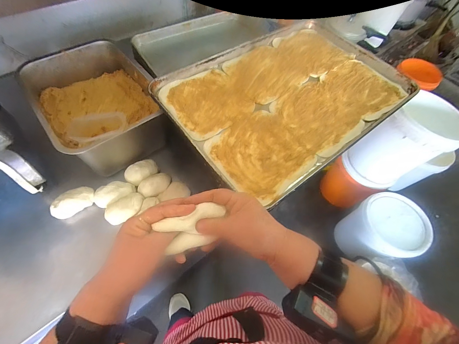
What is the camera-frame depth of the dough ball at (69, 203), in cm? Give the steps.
Edge pixels: (50, 214), (93, 189)
True size parallel to the image plane ≈ 11.8 cm
Apparent size = √((93 − 50)² + (214 − 189)²) = 50 px
Focal length ≈ 220 px
Distance = focal length × true size / apparent size = 220 × 11.8 / 50 = 51.9 cm
